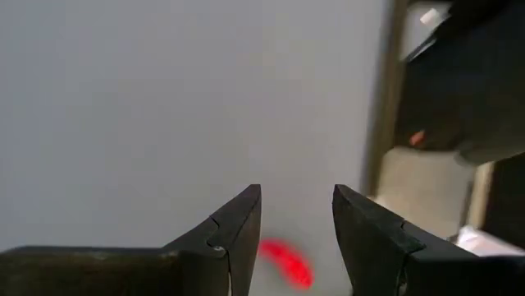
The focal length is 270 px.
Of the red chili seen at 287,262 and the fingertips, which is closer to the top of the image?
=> The fingertips
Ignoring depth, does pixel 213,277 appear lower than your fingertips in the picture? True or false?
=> True
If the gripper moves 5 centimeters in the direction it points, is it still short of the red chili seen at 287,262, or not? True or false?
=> True
